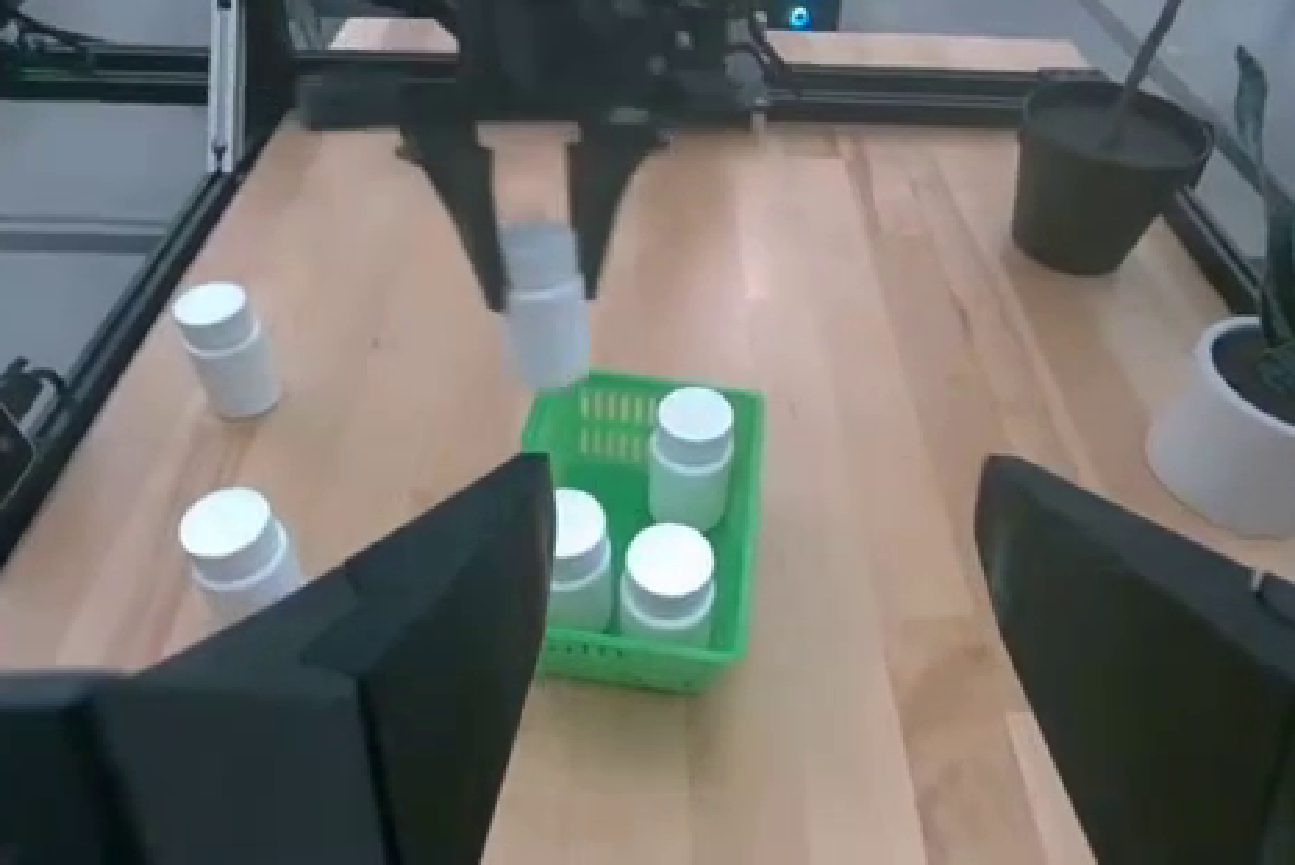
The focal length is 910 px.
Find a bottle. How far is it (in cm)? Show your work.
Position in the image: (212, 310)
Edge pixels: (201, 284), (256, 415)
Apparent size = √((256 − 201)² + (415 − 284)²) = 142 px
Actual size ≈ 7.8 cm
Distance from the camera = focal length × actual size ÷ apparent size = 910 × 7.8 ÷ 142 = 50.0 cm
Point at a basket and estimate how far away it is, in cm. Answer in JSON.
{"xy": [587, 429], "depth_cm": 48.7}
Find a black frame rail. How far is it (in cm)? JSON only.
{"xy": [829, 95], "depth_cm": 78.8}
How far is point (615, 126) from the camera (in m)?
0.381
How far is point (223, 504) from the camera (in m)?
0.379
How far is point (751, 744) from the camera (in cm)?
38.6
